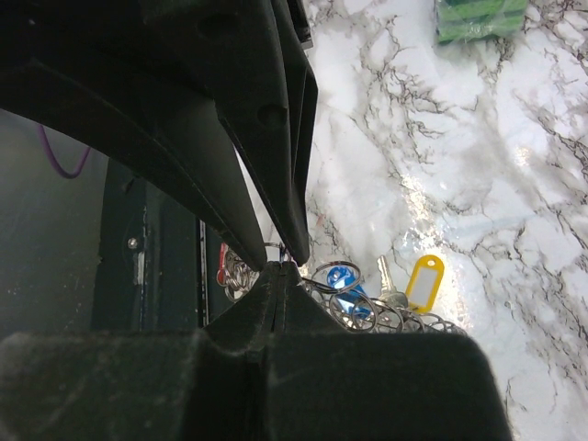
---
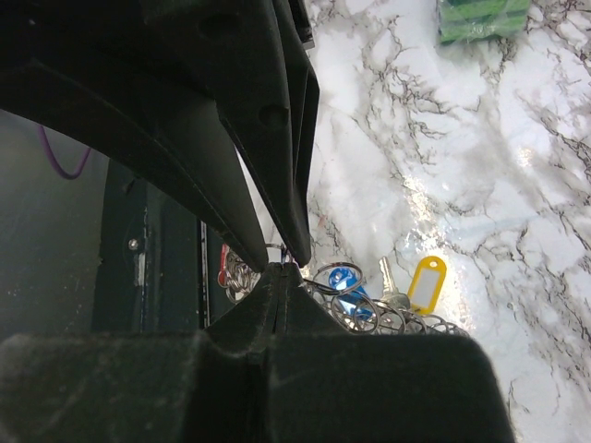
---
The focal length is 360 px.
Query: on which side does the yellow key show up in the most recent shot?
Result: Right.
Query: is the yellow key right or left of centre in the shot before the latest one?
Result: Right.
